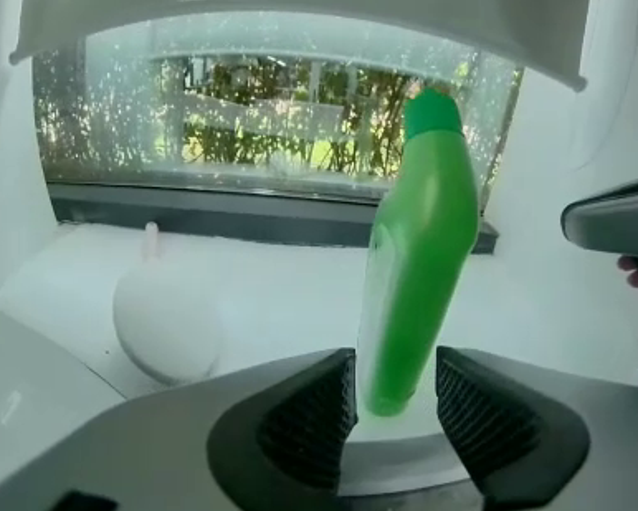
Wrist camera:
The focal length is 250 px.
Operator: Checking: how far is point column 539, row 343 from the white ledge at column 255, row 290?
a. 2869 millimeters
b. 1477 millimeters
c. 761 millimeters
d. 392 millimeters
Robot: d
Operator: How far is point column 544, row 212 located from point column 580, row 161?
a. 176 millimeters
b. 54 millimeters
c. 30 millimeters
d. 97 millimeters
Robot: d
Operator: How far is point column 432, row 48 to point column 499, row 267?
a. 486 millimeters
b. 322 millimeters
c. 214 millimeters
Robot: a
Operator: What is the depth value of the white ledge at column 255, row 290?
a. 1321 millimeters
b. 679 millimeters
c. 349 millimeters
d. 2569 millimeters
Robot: c
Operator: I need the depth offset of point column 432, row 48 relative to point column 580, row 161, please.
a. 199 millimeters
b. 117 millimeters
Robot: a
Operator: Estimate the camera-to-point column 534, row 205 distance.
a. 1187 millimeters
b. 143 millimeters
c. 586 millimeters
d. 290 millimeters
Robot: d
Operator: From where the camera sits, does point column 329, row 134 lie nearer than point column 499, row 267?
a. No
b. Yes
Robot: a
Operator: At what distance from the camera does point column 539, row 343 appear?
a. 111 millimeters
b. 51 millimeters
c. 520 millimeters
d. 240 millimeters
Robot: d
